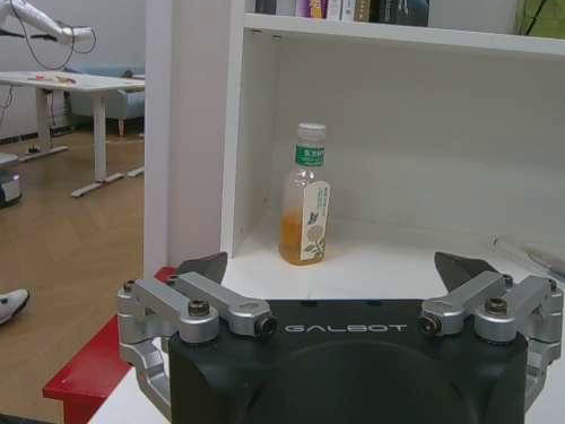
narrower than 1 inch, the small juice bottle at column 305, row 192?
No.

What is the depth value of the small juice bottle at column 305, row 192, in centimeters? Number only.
62.2

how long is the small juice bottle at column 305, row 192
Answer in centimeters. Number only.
20.9

